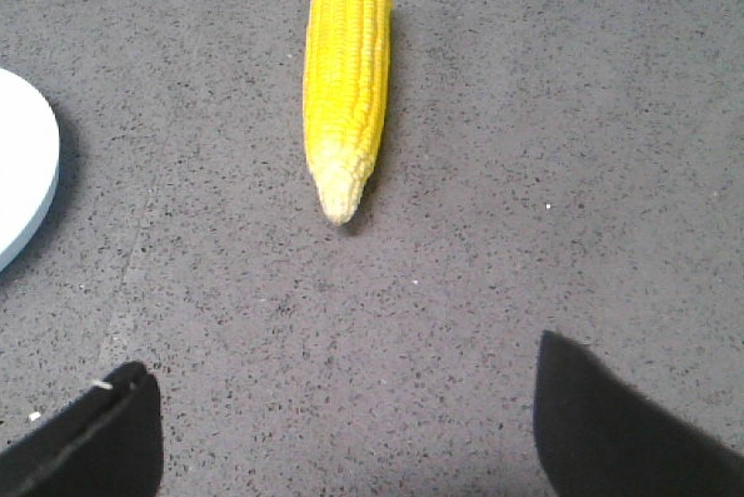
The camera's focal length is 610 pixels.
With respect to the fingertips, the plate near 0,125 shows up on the left side of the frame.
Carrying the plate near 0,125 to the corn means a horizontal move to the right in the frame.
